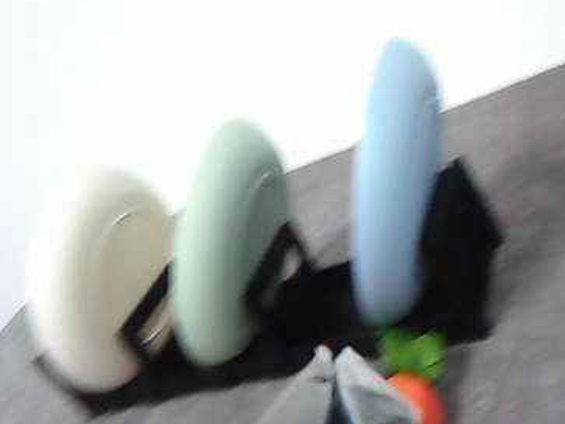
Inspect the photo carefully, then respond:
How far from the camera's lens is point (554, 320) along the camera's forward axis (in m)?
0.431

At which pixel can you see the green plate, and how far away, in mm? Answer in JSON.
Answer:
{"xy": [226, 242], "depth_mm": 499}

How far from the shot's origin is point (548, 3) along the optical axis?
72.7 cm

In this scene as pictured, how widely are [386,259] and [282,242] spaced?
18.8 centimetres

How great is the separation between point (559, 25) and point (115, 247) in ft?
1.665

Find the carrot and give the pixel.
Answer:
[419, 399]

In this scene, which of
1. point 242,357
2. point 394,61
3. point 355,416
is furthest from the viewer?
point 242,357

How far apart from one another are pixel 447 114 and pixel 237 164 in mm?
395

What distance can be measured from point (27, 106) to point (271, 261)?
23.49 inches

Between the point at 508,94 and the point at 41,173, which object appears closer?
the point at 508,94

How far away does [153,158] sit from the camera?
101.3cm

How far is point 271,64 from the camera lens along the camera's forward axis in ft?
2.869

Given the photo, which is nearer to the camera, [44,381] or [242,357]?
[242,357]

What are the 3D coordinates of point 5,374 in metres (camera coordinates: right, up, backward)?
(-0.337, -0.200, -0.884)

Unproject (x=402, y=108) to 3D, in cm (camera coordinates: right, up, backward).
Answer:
(6.9, 5.9, -39.9)

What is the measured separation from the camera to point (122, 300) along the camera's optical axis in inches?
23.86

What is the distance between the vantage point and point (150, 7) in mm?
882

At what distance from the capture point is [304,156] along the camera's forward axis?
0.934 meters

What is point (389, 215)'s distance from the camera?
0.398 meters
